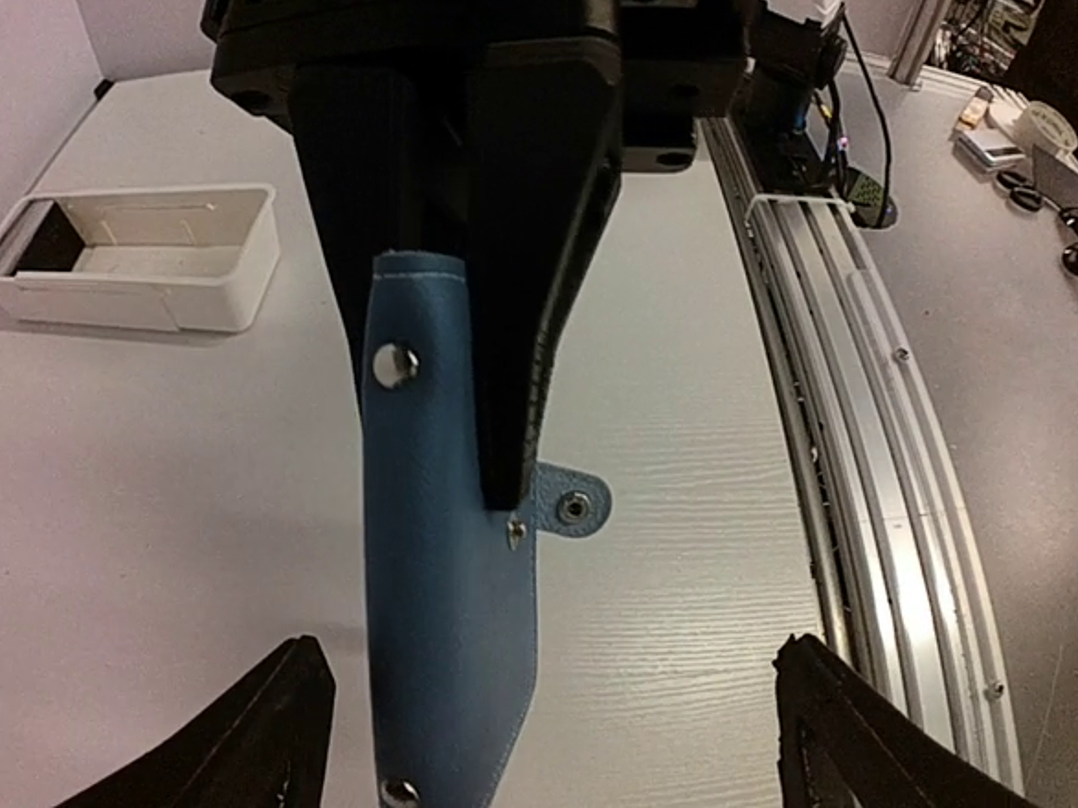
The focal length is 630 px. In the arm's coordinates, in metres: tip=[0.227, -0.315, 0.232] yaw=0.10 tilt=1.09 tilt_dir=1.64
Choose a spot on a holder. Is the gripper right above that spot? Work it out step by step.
Holder: at (449, 606)
Where the gripper would land: (528, 739)
Offset right in the image ~ -0.015 m
Offset up in the image ~ 0.010 m
Image right, in the arm's axes = (cos(yaw), sin(yaw)) = (cos(0.10), sin(0.10)) = (0.995, 0.100)
Image up, in the arm's axes = (-sin(yaw), cos(yaw)) = (-0.100, 0.995)
Move = offset right * image right + offset up * image up = -0.015 * (0.995, 0.100) + 0.010 * (-0.100, 0.995) = (-0.016, 0.008) m
Target = tip + move = (0.227, -0.315) + (-0.016, 0.008) = (0.211, -0.307) m
Distance to move = sqrt((-0.016)**2 + 0.008**2) = 0.018 m
Lined up (within 0.02 m)? 0.018 < 0.02, so yes
